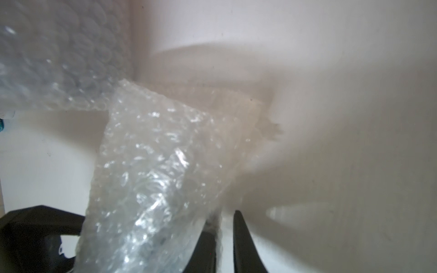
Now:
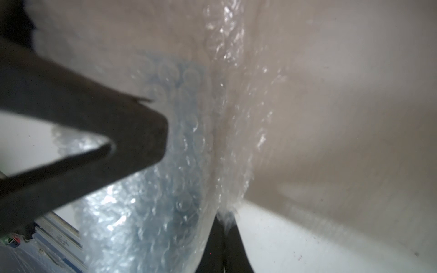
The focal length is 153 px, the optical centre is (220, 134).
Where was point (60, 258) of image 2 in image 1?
out of view
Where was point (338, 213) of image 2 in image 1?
out of view
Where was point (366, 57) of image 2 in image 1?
[287, 255]
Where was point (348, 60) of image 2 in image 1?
[274, 255]
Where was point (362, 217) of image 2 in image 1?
out of view
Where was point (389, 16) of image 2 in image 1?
[293, 227]
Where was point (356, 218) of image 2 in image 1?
out of view
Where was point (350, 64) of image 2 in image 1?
[276, 258]
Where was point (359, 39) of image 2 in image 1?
[276, 240]
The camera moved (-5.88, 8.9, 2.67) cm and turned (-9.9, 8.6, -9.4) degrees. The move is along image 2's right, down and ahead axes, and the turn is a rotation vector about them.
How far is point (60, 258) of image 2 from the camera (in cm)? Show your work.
In image 1: out of view, so can't triangulate
Estimated depth: about 25.0 cm
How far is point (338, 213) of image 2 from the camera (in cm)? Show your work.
In image 1: out of view, so can't triangulate
Estimated depth: about 9.7 cm
